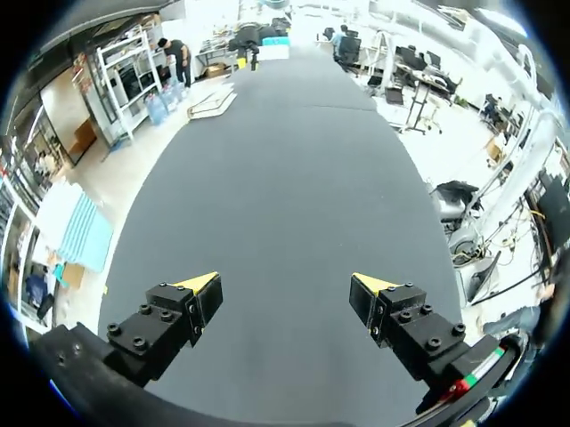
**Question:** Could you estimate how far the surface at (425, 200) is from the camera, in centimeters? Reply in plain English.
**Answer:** From the viewpoint of this photo, the surface at (425, 200) is 31.8 centimeters away.

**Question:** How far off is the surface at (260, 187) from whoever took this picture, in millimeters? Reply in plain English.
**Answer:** Looking through the camera, the surface at (260, 187) is about 356 millimeters away.

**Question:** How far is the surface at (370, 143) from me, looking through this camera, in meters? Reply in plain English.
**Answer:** The distance from the camera to the surface at (370, 143) is 0.426 meters.

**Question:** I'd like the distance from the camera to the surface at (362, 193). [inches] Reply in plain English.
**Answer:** The distance from the camera to the surface at (362, 193) is 13.2 inches.

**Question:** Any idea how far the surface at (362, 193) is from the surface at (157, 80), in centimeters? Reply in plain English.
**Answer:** The distance from the surface at (362, 193) to the surface at (157, 80) is 441.4 centimeters.

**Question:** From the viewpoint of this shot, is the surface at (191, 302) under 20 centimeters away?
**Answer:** yes

